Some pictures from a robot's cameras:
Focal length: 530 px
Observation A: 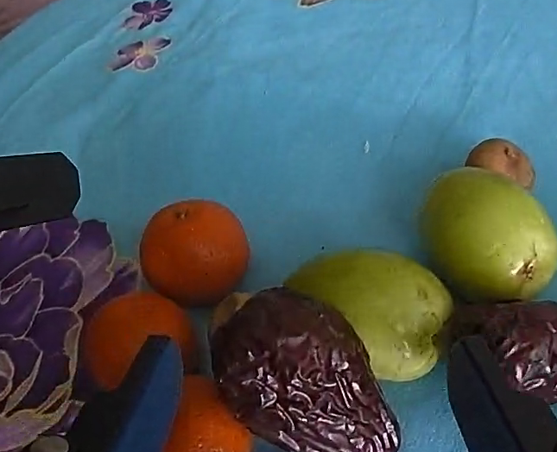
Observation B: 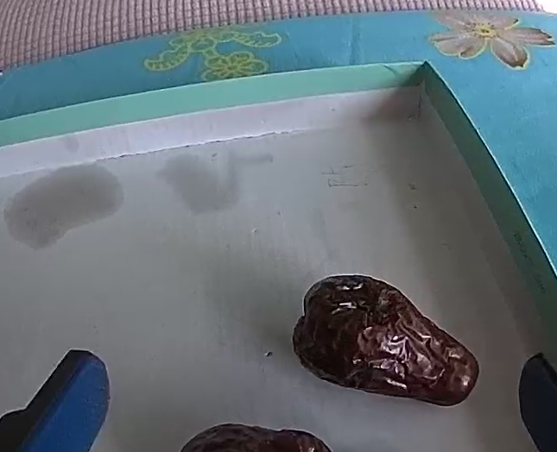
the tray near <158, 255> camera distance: 0.20 metres
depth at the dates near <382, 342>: 0.14 metres
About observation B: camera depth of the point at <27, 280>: 0.20 metres
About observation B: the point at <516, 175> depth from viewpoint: 0.21 metres
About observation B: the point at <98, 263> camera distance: 0.20 metres
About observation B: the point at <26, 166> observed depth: 0.24 metres
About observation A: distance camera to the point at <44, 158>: 0.13 metres
